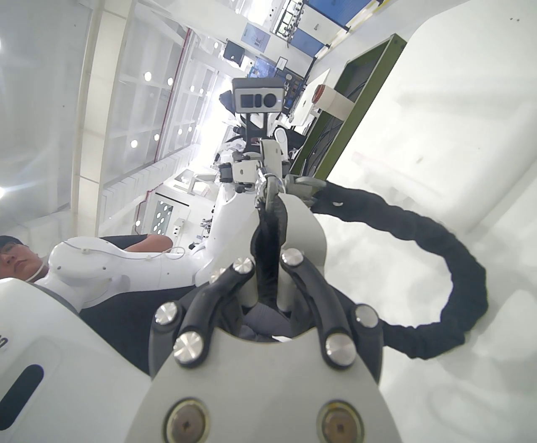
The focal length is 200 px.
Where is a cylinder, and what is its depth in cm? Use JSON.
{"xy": [327, 99], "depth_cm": 72.5}
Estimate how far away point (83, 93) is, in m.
3.91
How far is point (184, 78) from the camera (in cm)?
619.4
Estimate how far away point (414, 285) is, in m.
0.25
